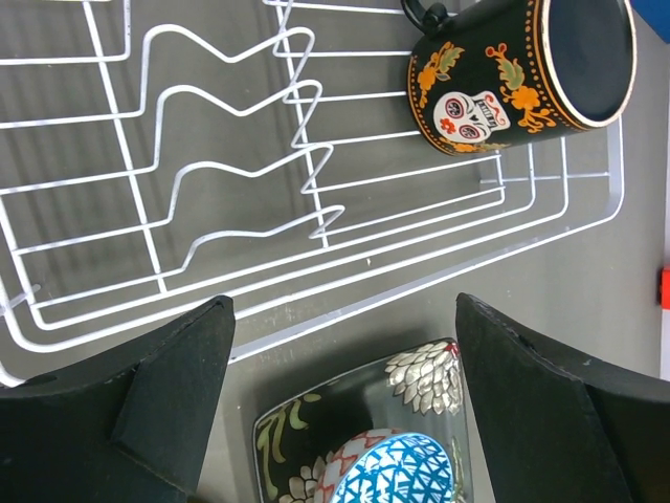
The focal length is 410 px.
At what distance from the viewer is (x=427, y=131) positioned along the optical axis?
0.321m

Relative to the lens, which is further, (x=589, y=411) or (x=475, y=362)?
(x=475, y=362)

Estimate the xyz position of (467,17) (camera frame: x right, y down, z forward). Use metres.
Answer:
(0.083, -0.154, 0.265)

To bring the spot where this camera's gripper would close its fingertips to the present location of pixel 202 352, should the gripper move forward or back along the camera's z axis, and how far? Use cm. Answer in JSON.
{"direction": "back", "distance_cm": 3.1}

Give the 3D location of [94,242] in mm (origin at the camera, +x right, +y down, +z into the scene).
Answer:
(-145, -6, 239)

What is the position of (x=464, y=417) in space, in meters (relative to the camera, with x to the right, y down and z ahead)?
(0.115, 0.154, 0.379)

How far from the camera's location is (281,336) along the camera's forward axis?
0.188 metres

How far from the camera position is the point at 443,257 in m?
0.378

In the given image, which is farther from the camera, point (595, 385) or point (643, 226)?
point (643, 226)

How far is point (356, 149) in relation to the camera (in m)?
0.317

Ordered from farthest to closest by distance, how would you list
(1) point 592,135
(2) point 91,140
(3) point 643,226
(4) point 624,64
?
(3) point 643,226, (1) point 592,135, (4) point 624,64, (2) point 91,140

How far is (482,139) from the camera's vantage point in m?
0.295

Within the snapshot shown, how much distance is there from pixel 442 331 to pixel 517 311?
10.8cm

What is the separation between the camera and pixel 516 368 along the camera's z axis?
95mm

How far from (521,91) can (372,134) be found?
0.115 meters

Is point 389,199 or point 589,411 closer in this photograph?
point 589,411

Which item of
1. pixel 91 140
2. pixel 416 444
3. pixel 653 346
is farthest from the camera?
pixel 653 346

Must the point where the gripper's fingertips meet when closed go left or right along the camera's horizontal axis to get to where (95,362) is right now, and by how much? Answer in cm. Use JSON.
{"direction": "left", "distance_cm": 5.4}

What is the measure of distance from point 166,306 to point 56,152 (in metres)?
0.108

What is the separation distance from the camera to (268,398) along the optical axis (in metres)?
0.304

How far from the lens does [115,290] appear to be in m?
0.246

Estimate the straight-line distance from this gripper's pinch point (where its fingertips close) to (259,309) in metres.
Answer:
0.157

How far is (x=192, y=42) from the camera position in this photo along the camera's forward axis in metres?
0.253

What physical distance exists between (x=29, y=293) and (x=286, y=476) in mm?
210

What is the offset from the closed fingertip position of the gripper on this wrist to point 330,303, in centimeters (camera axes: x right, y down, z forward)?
(-0.9, 2.1, 17.3)

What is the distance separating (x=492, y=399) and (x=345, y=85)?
0.258 meters

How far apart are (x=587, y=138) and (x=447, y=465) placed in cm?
39.4
